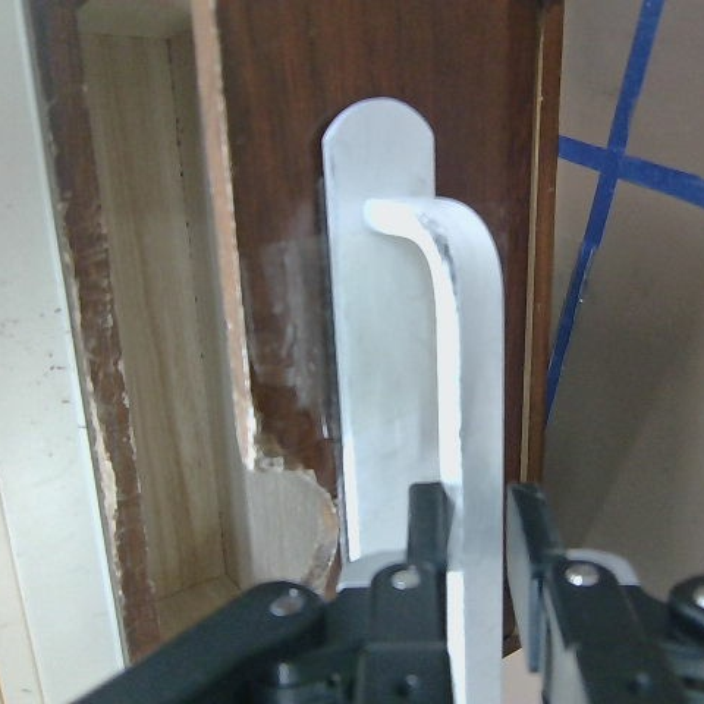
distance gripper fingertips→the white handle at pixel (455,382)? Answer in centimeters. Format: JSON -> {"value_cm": 3.8}
